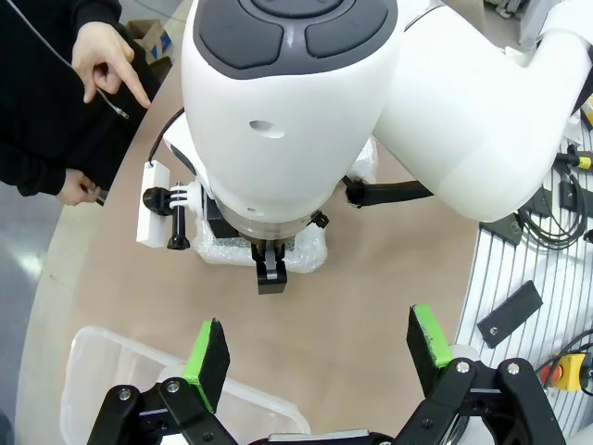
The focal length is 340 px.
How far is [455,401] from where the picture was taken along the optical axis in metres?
0.08

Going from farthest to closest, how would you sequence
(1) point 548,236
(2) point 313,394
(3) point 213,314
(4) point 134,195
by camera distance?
(1) point 548,236, (4) point 134,195, (3) point 213,314, (2) point 313,394

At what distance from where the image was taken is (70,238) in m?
1.48

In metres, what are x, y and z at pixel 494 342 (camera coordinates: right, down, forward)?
(0.374, 0.218, 0.529)

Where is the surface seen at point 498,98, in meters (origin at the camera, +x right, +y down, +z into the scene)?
(0.089, -0.057, 0.122)

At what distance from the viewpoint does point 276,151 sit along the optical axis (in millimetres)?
126

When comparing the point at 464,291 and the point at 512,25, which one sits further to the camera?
the point at 512,25

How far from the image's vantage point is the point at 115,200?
1.703 ft

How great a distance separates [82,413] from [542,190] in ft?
3.10

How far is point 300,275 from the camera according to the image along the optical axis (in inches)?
18.29

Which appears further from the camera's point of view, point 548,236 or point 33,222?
point 33,222

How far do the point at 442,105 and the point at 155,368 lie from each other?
499 millimetres

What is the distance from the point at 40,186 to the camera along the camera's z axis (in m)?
0.53

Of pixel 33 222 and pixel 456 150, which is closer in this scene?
pixel 456 150

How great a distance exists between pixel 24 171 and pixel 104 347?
1.236 feet

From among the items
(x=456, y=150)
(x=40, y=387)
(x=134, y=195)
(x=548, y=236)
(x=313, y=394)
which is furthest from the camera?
(x=40, y=387)

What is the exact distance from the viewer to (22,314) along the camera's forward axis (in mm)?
1384

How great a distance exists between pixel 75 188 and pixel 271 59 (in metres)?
0.70

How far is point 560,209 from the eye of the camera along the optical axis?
0.59 metres

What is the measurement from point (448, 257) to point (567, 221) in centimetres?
41.5

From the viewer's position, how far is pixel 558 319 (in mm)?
535

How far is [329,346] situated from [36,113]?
2.094 ft

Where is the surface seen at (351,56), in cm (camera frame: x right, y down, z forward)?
(1.7, -5.3, 9.4)
